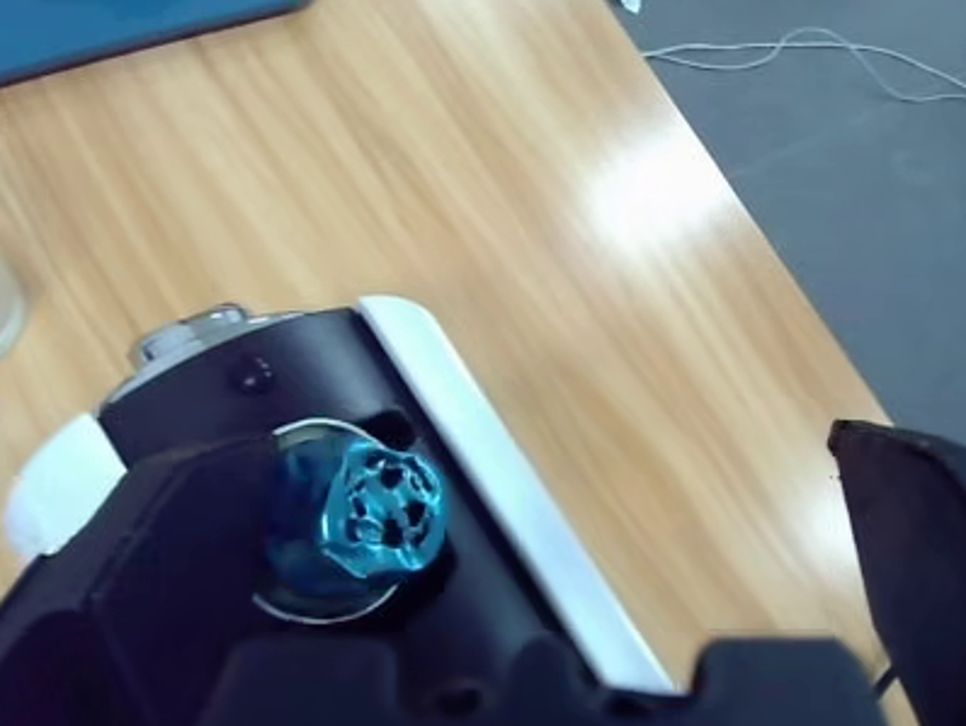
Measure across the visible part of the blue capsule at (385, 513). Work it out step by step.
Real size ≈ 2.4 cm
Endpoints: (366, 577), (405, 452)
Size in the image = √((405 - 366)² + (577 - 452)²) = 131 px
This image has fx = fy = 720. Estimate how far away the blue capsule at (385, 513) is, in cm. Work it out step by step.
Depth = focal length × real size / size in the image = 720 × 2.4 / 131 = 13.2 cm
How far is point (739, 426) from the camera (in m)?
0.44
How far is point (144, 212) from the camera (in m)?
0.36
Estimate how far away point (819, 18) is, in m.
1.83
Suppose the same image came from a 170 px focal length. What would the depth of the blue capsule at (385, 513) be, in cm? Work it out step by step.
Depth = focal length × real size / size in the image = 170 × 2.4 / 131 = 3.1 cm
